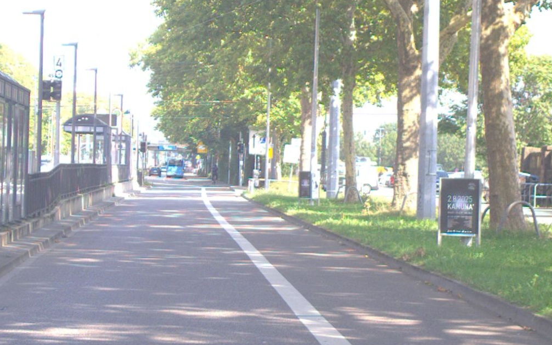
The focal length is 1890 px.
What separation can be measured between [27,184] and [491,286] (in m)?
13.8

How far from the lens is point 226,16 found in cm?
6689

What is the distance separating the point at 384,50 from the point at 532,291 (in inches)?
2053

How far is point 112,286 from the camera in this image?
75.6 feet

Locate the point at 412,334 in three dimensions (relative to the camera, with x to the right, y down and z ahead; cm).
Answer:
(122, 143, 1688)

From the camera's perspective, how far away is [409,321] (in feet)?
59.7

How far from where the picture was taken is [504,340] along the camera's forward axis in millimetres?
16230

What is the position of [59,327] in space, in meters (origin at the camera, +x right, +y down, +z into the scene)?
(-2.01, 1.42, 17.39)

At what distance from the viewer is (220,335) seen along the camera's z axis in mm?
16812

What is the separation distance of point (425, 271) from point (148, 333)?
9669mm

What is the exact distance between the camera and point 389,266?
27.8 m

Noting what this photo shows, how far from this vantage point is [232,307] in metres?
19.7

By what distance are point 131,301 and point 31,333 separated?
12.8ft

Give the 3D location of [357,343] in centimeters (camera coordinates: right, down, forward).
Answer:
(68, 142, 1584)

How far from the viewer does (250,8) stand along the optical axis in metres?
68.3

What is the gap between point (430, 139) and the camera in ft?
171
